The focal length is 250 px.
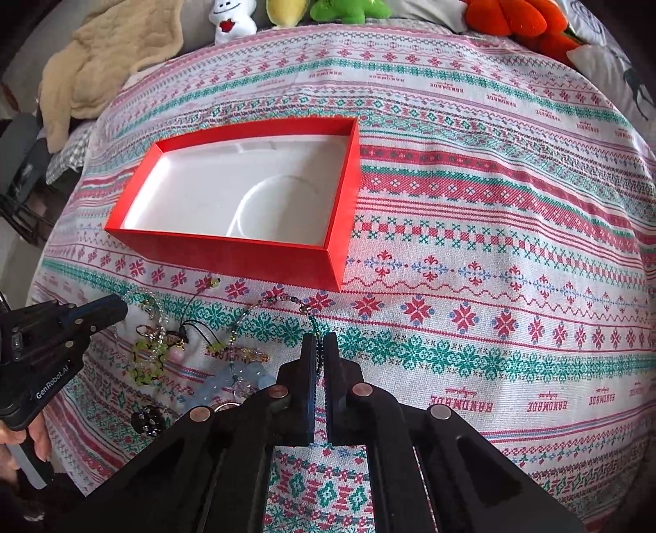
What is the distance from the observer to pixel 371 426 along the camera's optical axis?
0.209 feet

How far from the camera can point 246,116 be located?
216mm

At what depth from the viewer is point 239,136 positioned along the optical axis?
0.162 metres

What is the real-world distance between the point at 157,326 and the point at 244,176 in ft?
0.435

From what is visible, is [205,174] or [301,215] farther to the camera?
[205,174]

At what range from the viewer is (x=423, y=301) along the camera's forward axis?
0.447 feet

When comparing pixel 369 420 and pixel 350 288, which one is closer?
pixel 369 420

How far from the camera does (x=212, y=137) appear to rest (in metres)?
0.165

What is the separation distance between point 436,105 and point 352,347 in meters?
0.253

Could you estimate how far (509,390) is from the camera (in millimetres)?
109

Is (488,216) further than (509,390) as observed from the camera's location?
Yes

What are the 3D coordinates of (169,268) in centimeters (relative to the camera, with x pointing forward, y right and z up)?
(18.5, -12.7, 0.7)

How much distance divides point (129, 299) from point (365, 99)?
0.293m

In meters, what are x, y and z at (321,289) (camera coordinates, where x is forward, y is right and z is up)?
(0.156, 0.000, -0.008)

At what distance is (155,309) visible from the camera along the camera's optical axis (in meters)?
0.172

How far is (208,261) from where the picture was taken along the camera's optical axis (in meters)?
0.154

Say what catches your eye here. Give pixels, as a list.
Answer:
- dark-green beaded necklace (314, 321)

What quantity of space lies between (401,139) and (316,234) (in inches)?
5.01
